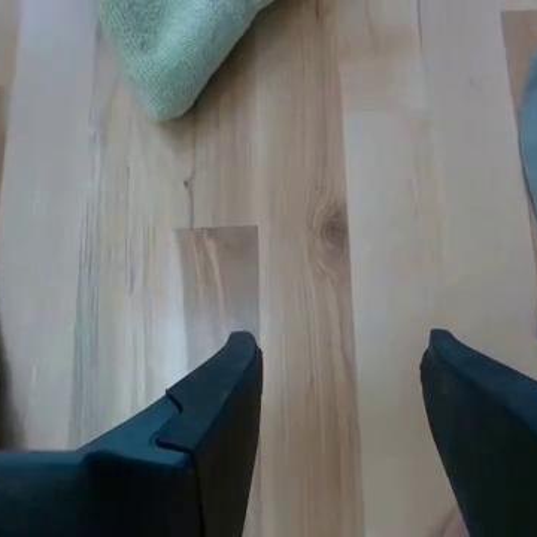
If I jog the gripper right, will it be heading toward the green towel seen at <173, 36>? Format: JSON
Answer: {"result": false}
If the gripper moves 20 cm straight forward, do its fingertips overshoot the position level with the green towel seen at <173, 36>? Format: JSON
Answer: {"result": true}
